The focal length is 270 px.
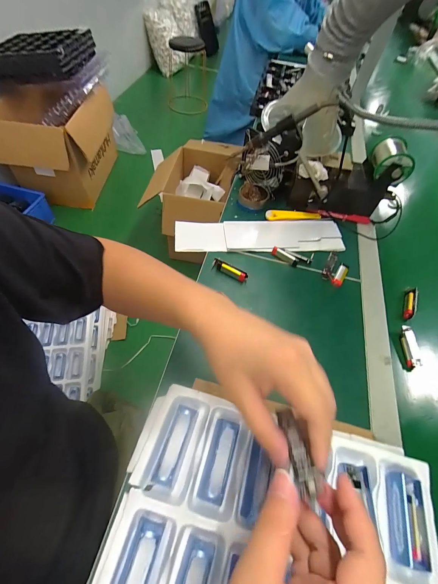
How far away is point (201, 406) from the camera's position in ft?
1.07

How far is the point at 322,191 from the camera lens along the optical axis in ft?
1.85

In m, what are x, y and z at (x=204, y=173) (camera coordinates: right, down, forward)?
(-0.078, -0.634, 1.452)

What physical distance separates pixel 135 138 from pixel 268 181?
202.1cm

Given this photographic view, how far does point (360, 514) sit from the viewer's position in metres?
0.17

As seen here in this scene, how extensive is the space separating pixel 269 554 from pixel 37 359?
0.844ft

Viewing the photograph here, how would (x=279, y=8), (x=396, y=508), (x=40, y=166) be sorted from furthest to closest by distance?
1. (x=40, y=166)
2. (x=279, y=8)
3. (x=396, y=508)

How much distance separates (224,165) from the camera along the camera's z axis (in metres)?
1.38

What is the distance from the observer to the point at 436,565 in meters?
0.26

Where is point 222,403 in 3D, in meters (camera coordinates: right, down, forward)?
(0.005, 0.133, 0.324)

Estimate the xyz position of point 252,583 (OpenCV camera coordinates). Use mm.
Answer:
(19, 165, 153)

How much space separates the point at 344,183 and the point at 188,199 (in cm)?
70.6

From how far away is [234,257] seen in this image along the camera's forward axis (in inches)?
20.60

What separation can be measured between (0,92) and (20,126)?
474 mm

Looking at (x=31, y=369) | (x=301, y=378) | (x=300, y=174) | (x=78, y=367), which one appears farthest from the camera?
(x=78, y=367)

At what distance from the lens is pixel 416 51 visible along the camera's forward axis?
159.3cm

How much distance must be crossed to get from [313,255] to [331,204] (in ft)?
0.49

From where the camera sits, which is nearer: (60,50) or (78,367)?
(78,367)

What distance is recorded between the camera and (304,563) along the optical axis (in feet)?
0.65

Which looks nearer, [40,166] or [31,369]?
[31,369]

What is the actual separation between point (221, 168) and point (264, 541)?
1472mm

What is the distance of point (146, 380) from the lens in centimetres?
118.1
